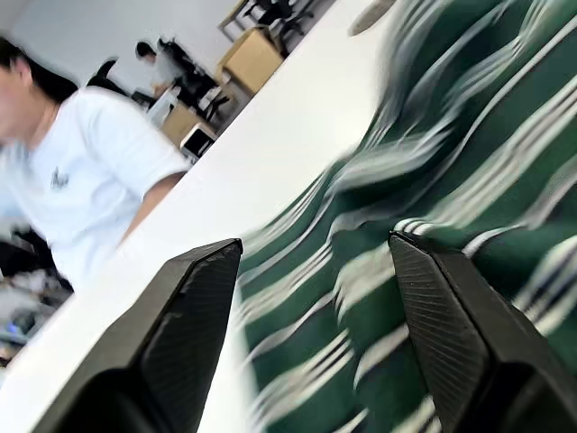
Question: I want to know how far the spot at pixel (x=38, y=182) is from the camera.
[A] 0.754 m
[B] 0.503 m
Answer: [A]

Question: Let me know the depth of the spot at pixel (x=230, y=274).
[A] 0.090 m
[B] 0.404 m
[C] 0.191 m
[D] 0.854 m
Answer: [A]

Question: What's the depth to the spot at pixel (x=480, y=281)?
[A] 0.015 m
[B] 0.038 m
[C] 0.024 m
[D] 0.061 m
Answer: [D]

